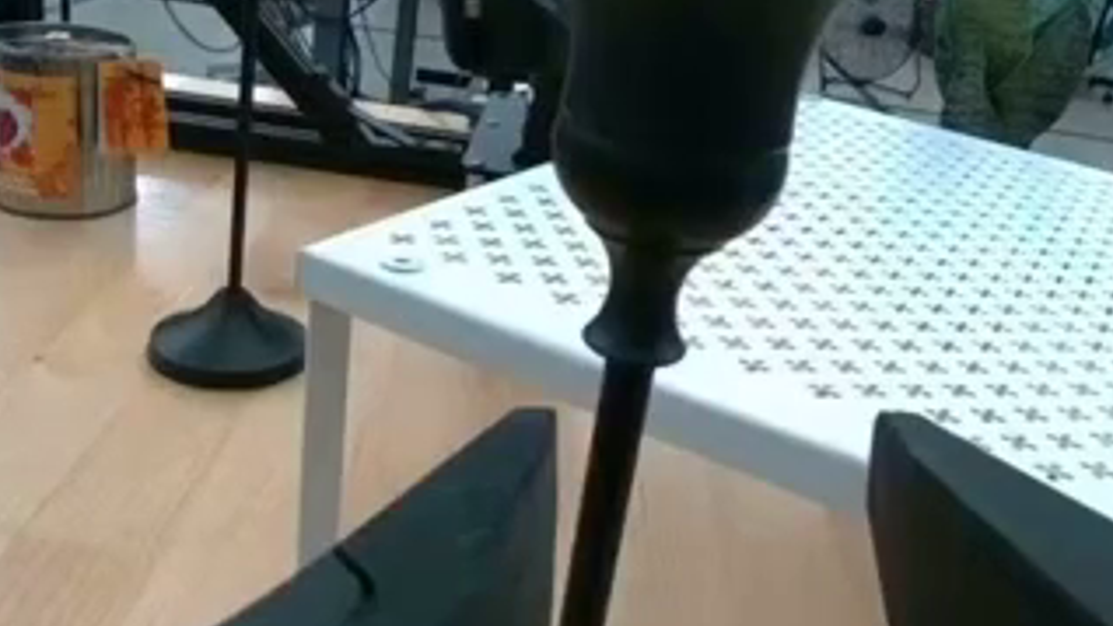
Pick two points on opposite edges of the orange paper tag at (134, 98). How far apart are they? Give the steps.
Physical span ≈ 4.8 cm
Edge pixels: (134, 61), (134, 152)
Apparent span = 152 - 61 = 91 px
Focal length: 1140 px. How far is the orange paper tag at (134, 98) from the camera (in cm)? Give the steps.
Depth = focal length * physical span / apparent span = 1140 * 4.8 / 91 = 60.1 cm
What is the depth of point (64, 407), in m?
0.435
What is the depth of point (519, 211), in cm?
31.5
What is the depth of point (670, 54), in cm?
9.3
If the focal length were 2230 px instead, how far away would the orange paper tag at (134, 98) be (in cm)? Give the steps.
Depth = focal length * physical span / apparent span = 2230 * 4.8 / 91 = 117.6 cm
